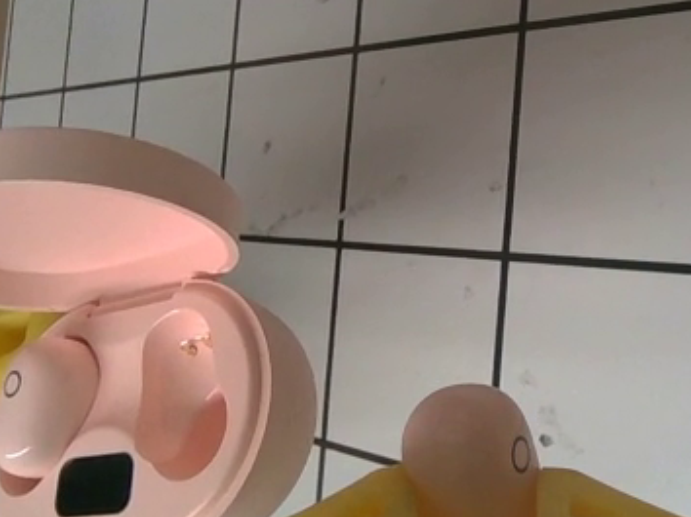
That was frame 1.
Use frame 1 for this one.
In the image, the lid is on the left.
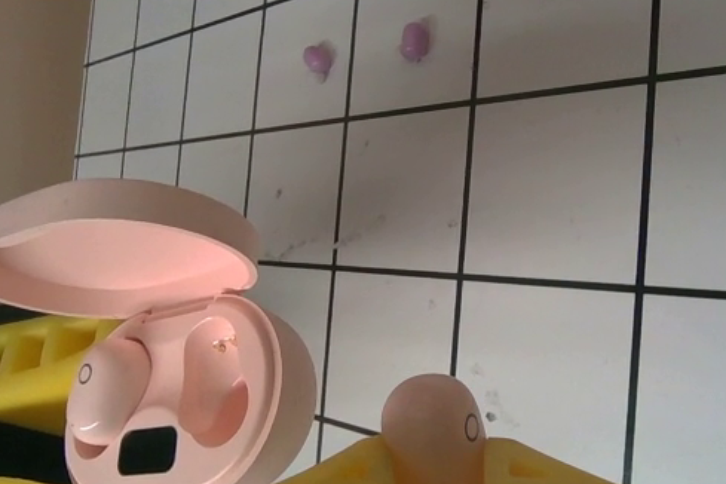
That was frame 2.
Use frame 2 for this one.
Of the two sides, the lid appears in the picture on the left.
